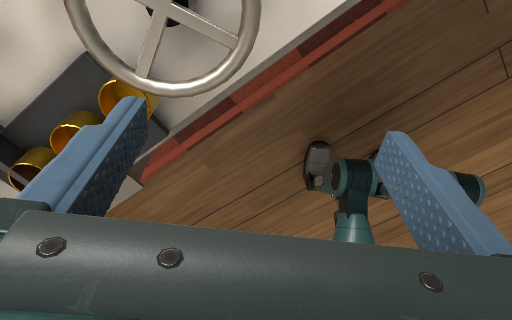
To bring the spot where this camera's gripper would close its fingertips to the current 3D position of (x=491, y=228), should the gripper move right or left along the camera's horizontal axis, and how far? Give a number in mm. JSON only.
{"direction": "right", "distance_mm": 68}

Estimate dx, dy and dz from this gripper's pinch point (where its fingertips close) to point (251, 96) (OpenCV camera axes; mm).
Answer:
(-21, -212, 987)

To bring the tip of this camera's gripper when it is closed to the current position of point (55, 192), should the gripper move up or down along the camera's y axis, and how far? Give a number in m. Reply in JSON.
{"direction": "down", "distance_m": 0.021}

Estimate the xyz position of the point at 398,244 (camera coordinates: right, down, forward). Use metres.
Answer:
(0.708, 0.420, 1.599)

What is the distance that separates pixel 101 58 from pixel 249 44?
0.125 meters

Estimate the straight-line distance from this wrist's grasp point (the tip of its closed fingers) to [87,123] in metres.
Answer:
0.267

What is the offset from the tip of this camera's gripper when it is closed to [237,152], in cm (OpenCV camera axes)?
(-8.0, -1.8, 114.3)

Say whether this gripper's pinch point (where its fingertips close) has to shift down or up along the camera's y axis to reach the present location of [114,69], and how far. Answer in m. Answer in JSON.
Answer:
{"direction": "up", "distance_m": 0.065}

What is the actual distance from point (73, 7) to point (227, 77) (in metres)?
0.129

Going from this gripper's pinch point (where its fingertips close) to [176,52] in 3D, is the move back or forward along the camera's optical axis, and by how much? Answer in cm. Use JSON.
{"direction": "forward", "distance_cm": 18.5}

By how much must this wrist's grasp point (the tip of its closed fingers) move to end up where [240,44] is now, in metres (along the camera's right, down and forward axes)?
(-0.018, -0.083, 0.114)

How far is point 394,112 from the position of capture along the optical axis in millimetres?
1198

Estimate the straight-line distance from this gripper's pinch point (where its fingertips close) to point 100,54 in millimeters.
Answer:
195

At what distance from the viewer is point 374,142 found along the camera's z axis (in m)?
1.270

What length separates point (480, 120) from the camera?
121.7 centimetres

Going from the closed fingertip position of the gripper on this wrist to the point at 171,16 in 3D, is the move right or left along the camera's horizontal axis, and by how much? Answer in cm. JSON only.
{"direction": "left", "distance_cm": 7.3}

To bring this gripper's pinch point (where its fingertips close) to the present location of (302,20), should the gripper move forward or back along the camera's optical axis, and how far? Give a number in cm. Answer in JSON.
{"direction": "forward", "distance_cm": 16.8}

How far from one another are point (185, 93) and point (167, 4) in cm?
7.3

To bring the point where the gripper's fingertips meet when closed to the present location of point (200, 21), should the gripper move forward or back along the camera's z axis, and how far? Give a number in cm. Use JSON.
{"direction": "forward", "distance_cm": 10.6}

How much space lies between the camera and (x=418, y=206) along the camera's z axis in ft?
0.394
